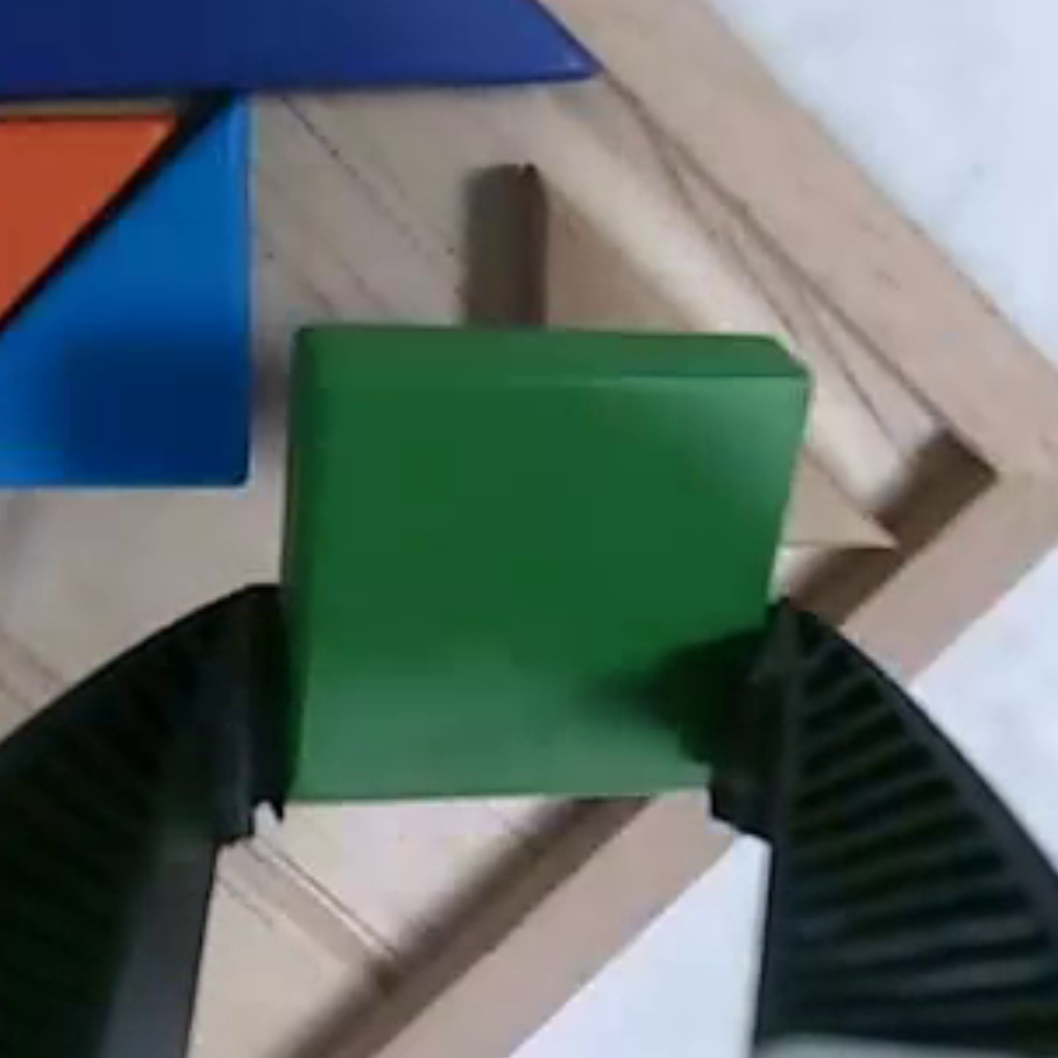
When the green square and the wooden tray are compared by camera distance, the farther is the wooden tray.
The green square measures four centimetres across.
